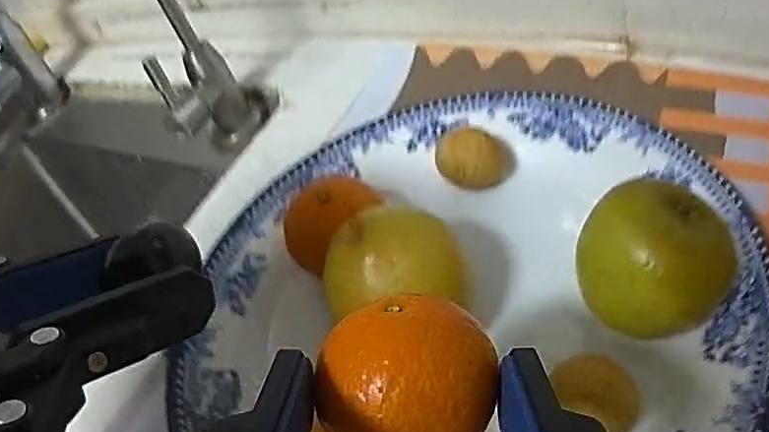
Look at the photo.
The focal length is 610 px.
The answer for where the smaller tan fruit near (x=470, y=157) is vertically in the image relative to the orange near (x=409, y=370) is up.
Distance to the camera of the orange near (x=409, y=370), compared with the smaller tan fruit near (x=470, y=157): closer.
